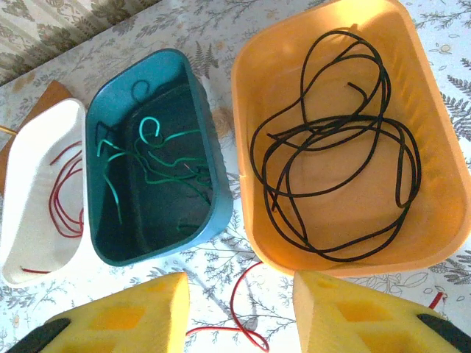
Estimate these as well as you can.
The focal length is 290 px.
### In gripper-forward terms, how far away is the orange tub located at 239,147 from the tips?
about 184 mm

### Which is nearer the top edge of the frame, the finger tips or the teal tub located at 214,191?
the teal tub located at 214,191

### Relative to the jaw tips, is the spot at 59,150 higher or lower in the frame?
higher

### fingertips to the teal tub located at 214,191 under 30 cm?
yes

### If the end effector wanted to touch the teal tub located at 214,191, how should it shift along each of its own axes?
21 mm left, then 53 mm down, then 164 mm forward

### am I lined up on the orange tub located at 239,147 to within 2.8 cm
yes

